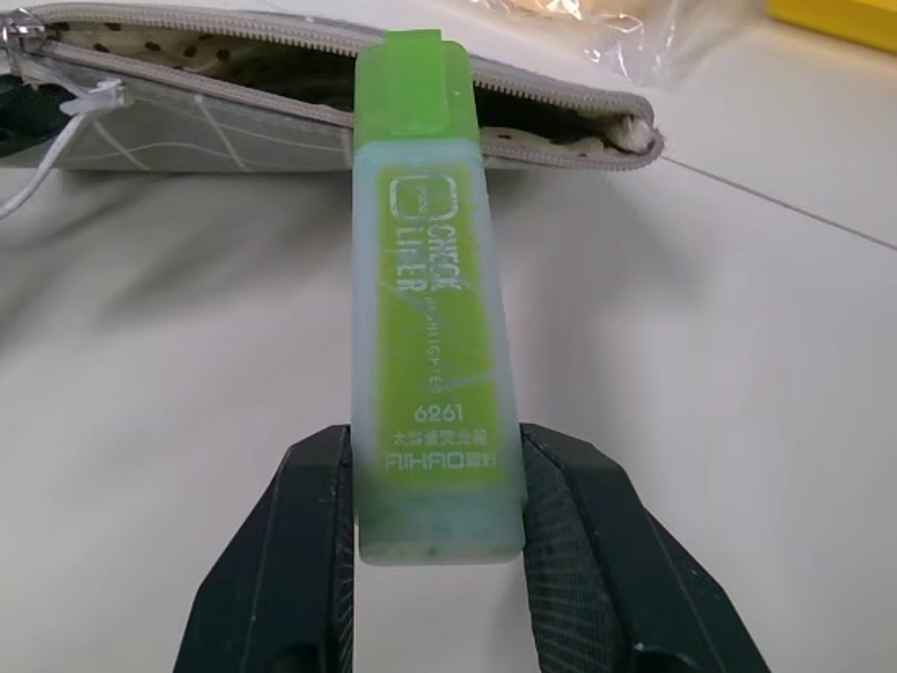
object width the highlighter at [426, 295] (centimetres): 2.2
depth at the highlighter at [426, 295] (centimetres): 9.6
